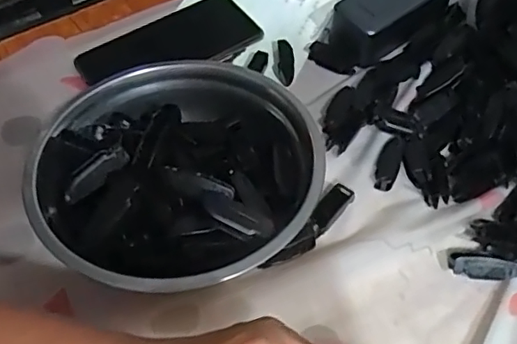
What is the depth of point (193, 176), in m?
0.381
